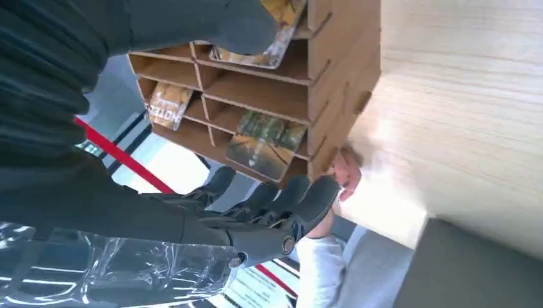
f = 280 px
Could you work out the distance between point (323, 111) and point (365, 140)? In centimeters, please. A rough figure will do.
Approximately 17 centimeters
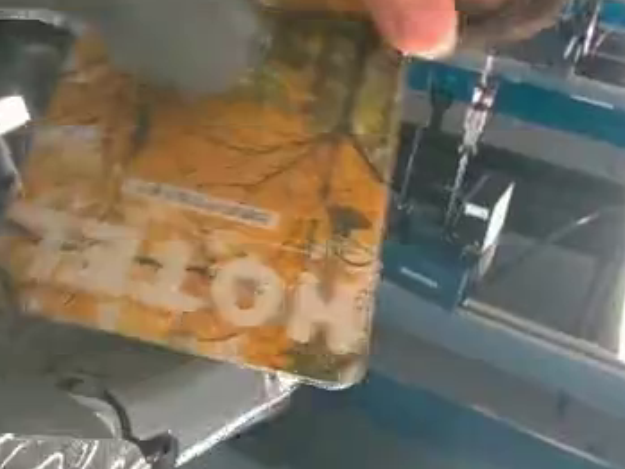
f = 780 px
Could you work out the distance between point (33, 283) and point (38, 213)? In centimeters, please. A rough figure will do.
Approximately 1 centimeter
